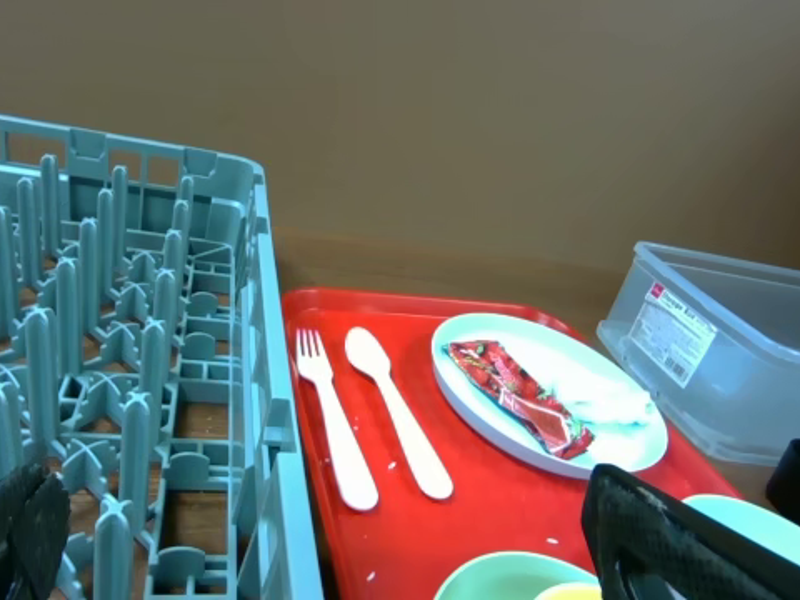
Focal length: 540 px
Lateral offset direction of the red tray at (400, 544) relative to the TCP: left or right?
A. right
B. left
A. right
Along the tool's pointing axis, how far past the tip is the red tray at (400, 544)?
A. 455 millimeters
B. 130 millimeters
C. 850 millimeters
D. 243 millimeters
B. 130 millimeters
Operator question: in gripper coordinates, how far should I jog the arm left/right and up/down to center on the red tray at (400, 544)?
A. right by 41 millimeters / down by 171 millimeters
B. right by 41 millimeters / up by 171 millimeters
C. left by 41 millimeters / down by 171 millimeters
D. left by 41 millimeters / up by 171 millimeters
A. right by 41 millimeters / down by 171 millimeters
